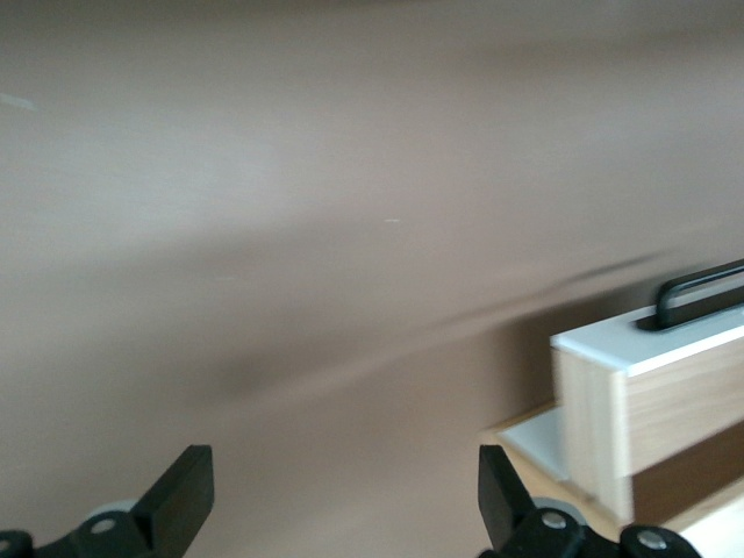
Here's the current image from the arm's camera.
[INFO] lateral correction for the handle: Right.
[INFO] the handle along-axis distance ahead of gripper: 0.242 meters.
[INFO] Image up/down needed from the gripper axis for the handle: Up.
